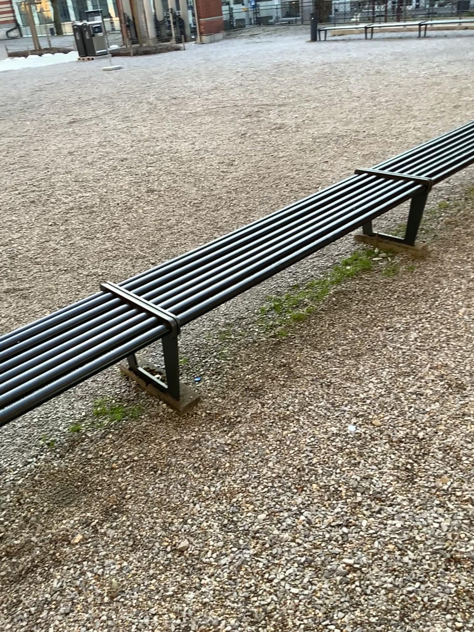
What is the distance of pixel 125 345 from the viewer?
1.98 metres

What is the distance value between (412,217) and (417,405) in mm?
1573

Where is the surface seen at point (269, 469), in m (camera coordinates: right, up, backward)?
(0.13, -0.61, -1.98)

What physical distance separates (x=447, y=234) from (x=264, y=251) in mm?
1787

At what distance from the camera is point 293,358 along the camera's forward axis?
2.59 meters

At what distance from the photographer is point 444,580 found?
5.12 ft

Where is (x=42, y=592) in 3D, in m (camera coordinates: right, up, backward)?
(-0.61, -0.89, -1.64)

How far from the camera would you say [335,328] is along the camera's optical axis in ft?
9.14

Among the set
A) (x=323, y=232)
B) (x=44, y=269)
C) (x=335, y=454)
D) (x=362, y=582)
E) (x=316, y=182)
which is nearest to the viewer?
(x=362, y=582)

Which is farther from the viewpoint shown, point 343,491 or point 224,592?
point 343,491

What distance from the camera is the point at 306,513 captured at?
70.4 inches

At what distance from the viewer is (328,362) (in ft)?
8.31

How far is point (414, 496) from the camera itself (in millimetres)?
1815

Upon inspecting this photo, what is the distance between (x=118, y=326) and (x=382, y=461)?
1.15 meters

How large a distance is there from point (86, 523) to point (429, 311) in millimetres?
2014

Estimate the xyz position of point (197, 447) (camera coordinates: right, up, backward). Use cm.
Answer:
(-16, -56, -214)

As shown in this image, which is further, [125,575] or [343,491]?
[343,491]

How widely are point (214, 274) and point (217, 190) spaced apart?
266cm

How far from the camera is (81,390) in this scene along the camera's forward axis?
2520 millimetres

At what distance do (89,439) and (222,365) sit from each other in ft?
2.37

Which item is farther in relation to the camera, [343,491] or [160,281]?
[160,281]

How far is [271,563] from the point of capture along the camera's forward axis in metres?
1.65

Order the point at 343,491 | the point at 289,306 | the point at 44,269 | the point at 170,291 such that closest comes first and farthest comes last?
the point at 343,491
the point at 170,291
the point at 289,306
the point at 44,269
